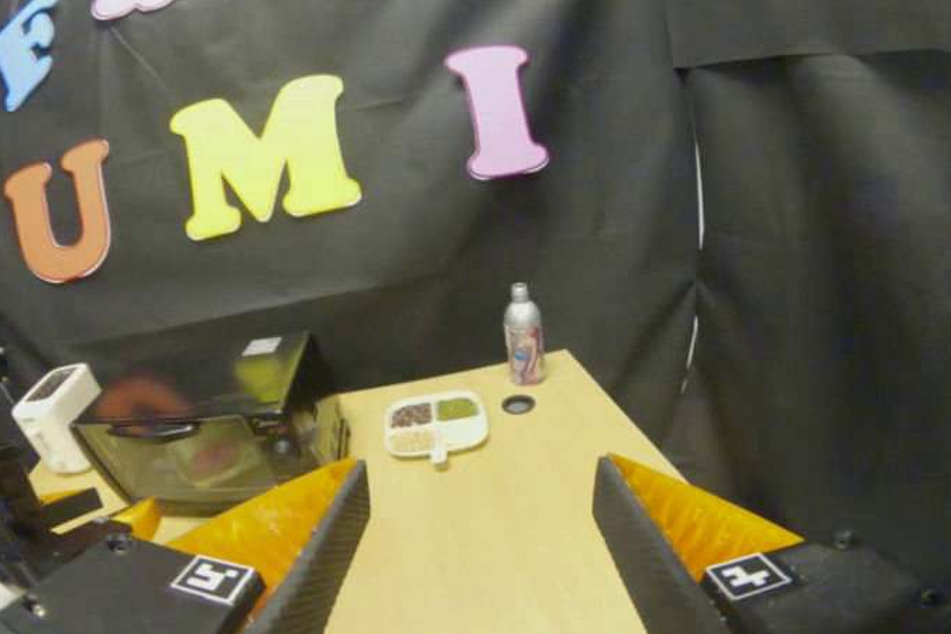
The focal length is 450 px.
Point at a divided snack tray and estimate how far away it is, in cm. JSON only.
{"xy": [435, 424], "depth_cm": 65.2}
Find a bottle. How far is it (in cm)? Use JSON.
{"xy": [522, 314], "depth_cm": 71.8}
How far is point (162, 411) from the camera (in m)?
0.42
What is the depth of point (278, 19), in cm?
69.1
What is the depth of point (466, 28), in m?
0.77
